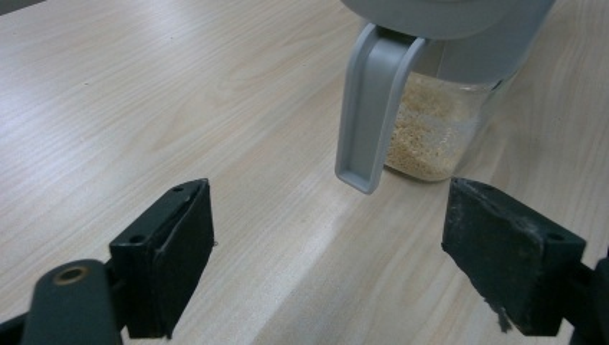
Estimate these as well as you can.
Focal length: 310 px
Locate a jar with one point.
(x=438, y=135)
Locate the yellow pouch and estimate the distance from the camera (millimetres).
Not visible
